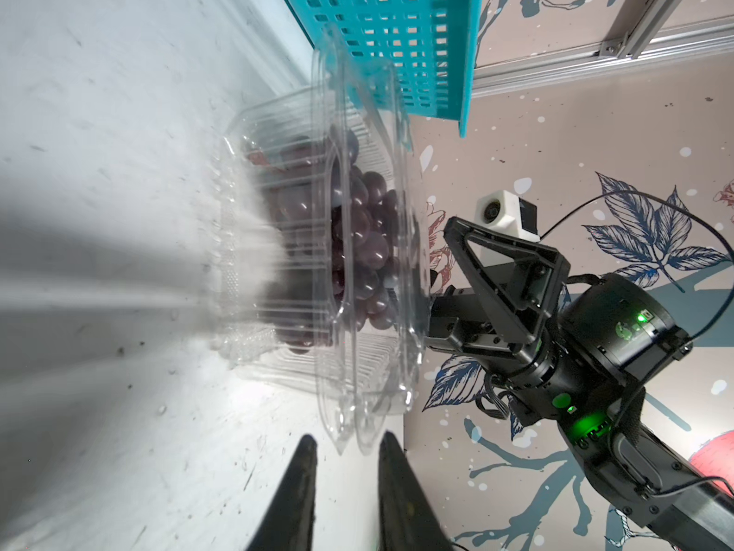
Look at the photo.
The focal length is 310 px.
Operator: Report the depth difference of pixel (690, 212) with respect to pixel (576, 445).
Robot: 289 mm
Operator: So how far is pixel (172, 489) from pixel (717, 150)?
Robot: 839 mm
Operator: Can you tell how far pixel (89, 90) is from the camera?
Robot: 74 mm
Operator: I need to know: is pixel (201, 505) over 200 mm from the camera? Reply YES or NO.
Robot: NO
